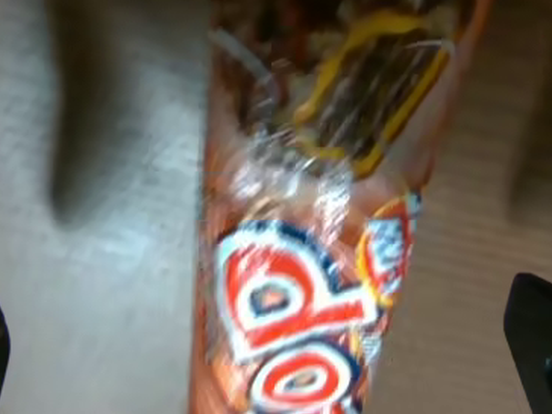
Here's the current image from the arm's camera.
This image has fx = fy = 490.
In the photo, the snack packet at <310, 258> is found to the right of the gripper.
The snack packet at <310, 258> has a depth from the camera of seven centimetres.
